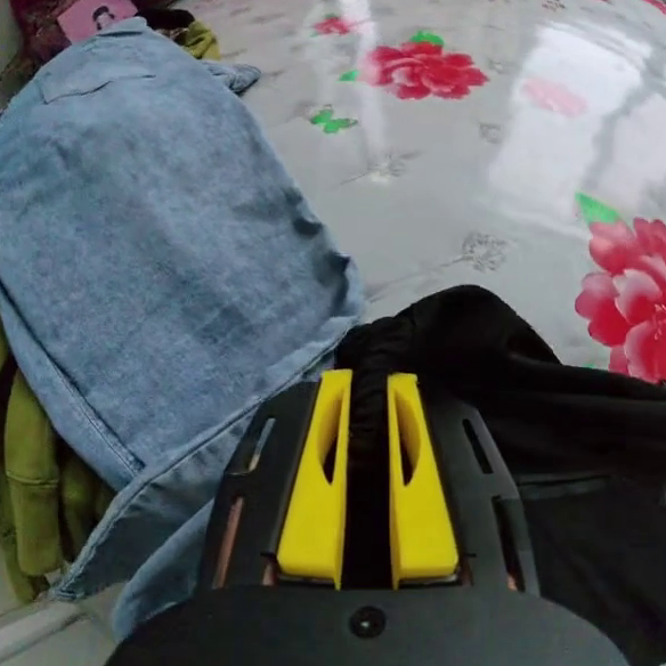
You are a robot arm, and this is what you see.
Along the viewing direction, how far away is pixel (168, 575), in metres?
0.152
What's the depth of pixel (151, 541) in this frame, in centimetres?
16.2
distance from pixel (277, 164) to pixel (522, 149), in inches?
9.9
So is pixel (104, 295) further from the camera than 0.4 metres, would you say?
Nope.
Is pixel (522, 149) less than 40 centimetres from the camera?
Yep.
